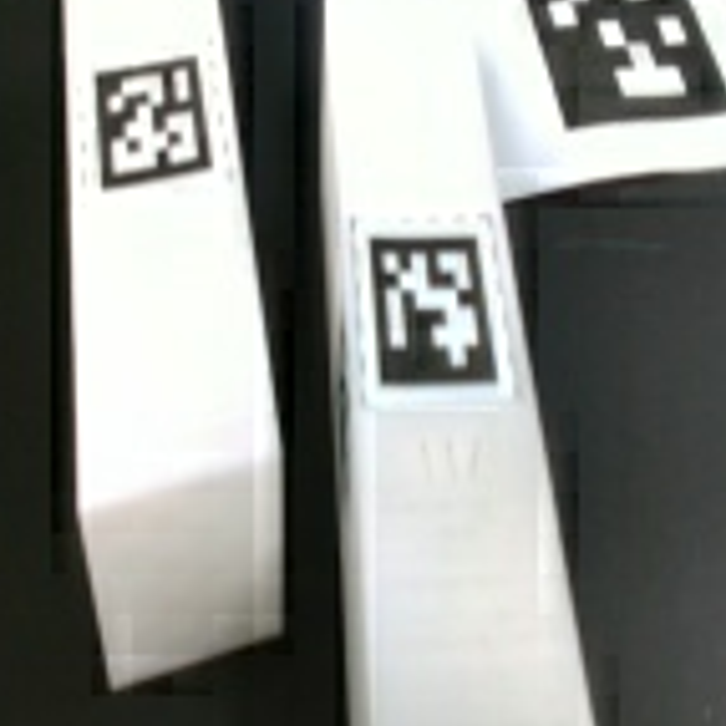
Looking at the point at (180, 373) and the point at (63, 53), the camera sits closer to the point at (180, 373).
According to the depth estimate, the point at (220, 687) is 14 centimetres from the camera.
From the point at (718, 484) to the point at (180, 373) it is 11 centimetres.
